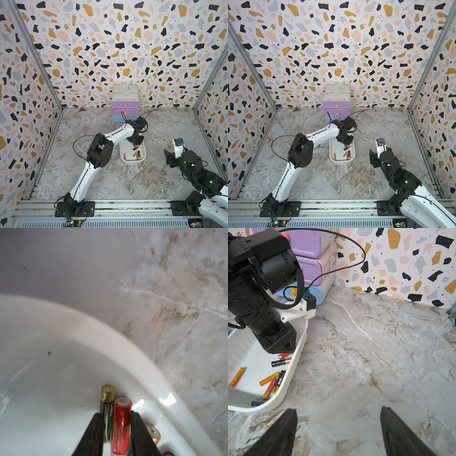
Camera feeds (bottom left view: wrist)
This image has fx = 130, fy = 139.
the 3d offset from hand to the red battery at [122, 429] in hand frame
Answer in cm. Right by 0.3cm; down by 0.4cm; back by 0.5cm.
